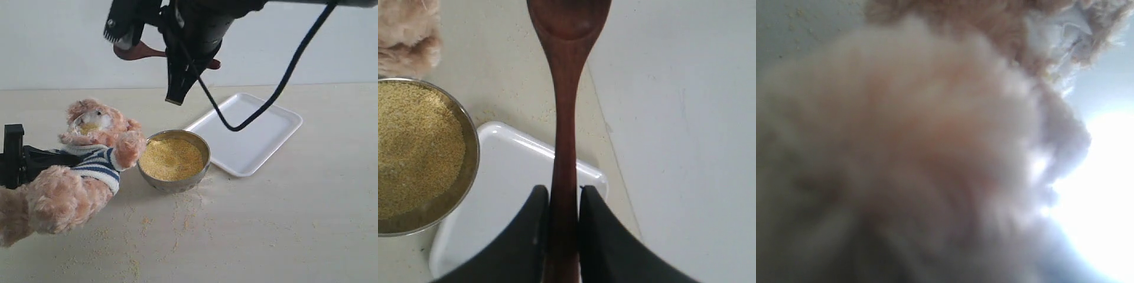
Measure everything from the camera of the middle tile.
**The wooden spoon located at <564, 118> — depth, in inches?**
around 4.3 inches

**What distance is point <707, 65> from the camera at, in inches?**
around 15.4 inches

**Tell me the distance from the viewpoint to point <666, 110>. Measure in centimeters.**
around 45.6 centimeters

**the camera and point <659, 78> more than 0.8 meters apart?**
no

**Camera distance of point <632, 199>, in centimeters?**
around 57.1 centimeters

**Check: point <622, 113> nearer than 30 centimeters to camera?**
no

